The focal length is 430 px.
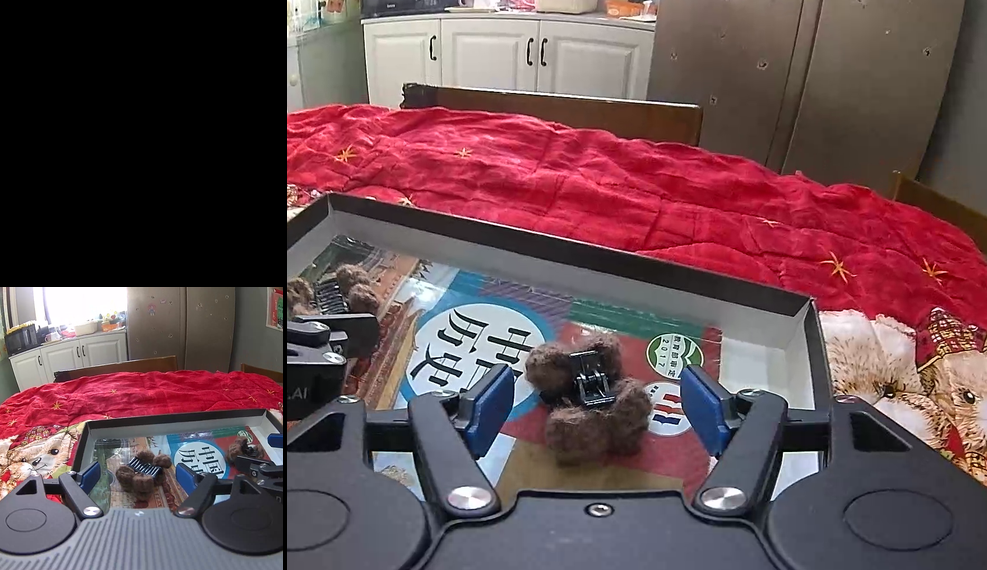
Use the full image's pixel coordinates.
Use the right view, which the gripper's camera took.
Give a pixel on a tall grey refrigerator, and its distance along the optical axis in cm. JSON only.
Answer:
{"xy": [816, 29], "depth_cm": 97.0}

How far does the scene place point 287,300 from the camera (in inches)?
6.61

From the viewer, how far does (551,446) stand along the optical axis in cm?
15.8

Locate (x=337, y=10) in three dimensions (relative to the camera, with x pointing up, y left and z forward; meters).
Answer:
(1.285, 1.381, 1.348)

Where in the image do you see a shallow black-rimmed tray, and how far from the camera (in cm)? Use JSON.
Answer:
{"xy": [567, 244], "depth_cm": 23.2}

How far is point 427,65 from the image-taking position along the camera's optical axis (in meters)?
1.515

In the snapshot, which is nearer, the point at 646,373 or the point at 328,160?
the point at 646,373

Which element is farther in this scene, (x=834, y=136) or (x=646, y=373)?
(x=834, y=136)

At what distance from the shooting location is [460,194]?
1.065ft

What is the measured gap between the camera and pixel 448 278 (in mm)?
237

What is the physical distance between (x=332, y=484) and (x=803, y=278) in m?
0.299

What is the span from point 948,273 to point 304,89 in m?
2.266

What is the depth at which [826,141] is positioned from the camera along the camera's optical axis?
1155mm

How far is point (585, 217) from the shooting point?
31.8 cm

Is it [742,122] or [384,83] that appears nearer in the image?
[742,122]

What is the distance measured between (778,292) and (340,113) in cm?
54.4

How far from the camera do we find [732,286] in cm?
22.8

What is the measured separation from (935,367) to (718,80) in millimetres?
1081

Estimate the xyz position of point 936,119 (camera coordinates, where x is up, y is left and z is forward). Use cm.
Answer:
(50.0, -96.8, 105.2)
